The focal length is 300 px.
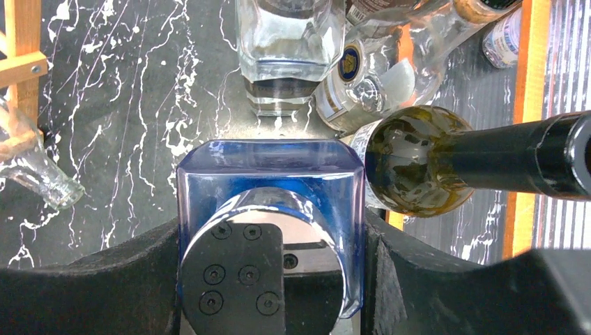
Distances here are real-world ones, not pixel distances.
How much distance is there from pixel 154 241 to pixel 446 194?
0.156m

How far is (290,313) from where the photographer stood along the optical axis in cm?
8.6

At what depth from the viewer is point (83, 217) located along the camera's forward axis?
345 mm

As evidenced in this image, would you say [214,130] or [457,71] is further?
[457,71]

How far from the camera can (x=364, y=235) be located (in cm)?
10.4

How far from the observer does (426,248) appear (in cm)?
8.6

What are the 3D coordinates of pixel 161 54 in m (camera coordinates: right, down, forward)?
(-0.159, -0.136, 0.354)

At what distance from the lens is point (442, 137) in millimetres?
165

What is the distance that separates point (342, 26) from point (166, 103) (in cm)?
25.1

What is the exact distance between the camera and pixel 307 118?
37.5 cm

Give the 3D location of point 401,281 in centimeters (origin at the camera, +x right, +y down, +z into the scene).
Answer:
(2.5, 2.7, 7.2)

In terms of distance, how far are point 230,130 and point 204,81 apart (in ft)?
0.215

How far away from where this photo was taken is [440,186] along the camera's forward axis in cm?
16.9

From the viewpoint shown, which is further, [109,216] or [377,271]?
[109,216]

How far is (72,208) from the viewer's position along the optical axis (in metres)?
0.343

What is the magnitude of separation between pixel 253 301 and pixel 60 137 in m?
0.371

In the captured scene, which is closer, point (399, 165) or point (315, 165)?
point (315, 165)

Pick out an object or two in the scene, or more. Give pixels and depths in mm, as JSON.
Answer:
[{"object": "blue bottle", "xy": [272, 167], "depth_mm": 107}]
